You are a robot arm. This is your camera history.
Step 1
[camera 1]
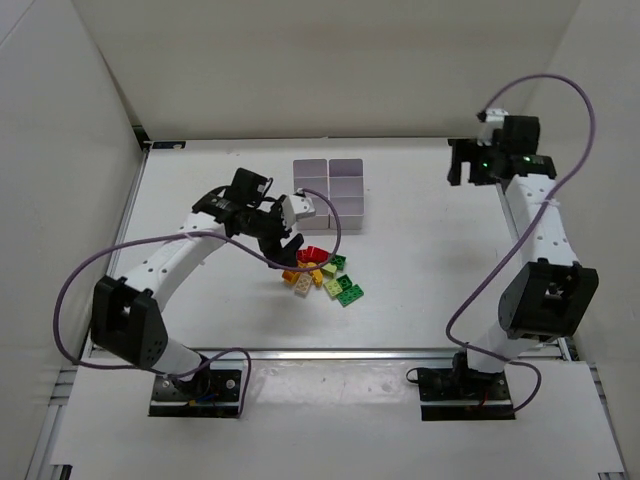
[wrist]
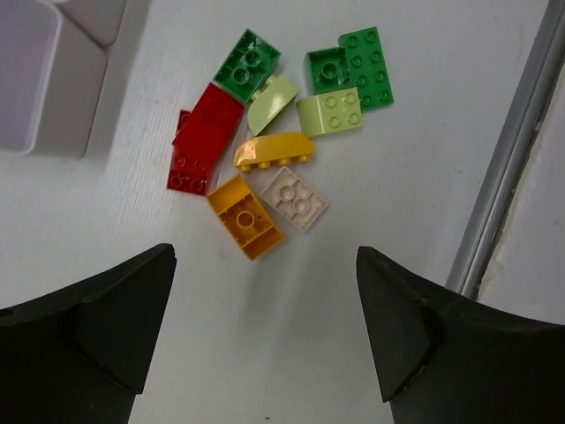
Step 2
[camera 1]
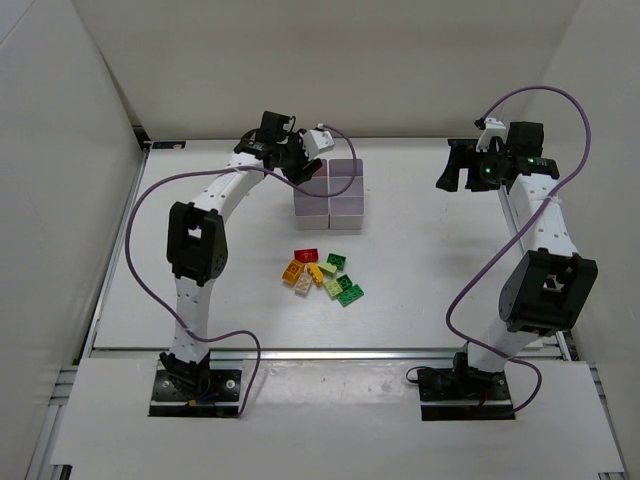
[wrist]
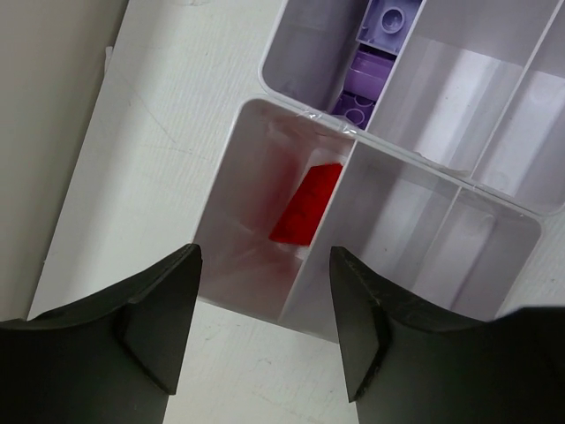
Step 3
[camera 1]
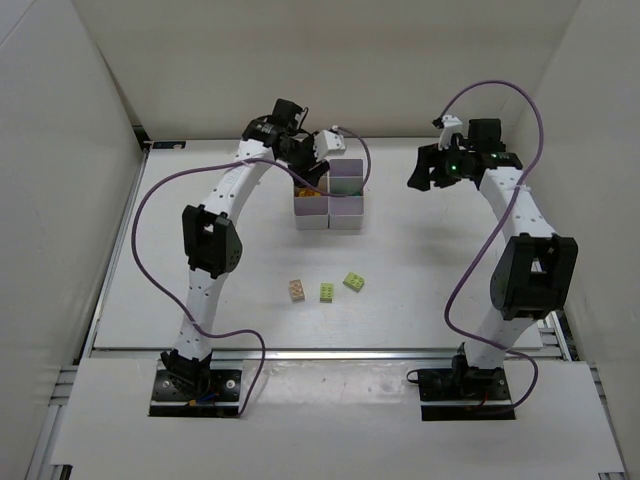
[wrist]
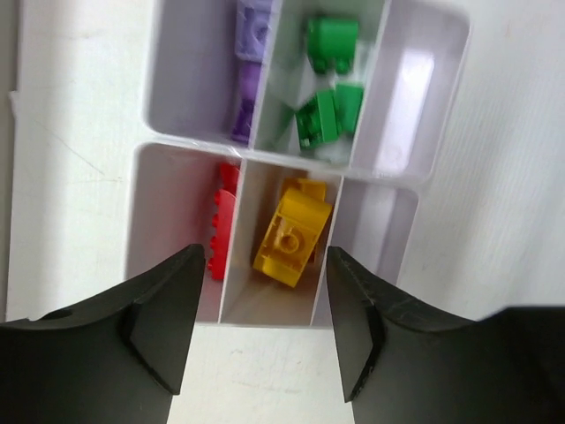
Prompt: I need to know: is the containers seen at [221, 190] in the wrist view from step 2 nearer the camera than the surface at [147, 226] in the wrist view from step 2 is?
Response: Yes

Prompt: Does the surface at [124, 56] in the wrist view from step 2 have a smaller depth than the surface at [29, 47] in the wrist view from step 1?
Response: No

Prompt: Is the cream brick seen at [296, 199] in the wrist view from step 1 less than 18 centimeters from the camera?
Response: No

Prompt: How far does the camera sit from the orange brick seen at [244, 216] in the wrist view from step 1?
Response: 25.9 centimeters

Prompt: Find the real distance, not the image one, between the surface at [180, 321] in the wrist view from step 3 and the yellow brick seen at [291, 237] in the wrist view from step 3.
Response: 12.0 centimeters

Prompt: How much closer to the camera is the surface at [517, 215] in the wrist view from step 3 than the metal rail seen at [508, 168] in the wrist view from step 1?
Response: 5.1 centimeters

